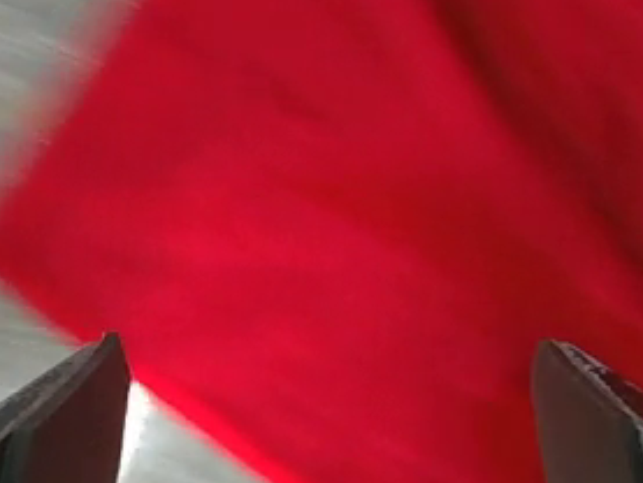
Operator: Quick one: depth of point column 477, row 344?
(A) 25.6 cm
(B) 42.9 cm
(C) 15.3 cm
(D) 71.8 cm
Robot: A
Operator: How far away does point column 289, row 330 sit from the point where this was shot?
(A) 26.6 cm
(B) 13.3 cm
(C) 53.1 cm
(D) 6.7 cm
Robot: A
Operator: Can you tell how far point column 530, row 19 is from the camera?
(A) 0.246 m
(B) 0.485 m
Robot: A
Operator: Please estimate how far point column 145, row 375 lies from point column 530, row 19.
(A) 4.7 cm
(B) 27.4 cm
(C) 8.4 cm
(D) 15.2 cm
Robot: D
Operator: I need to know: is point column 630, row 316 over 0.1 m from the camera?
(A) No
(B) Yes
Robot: B
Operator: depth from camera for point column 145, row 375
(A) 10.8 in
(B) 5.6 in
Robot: A
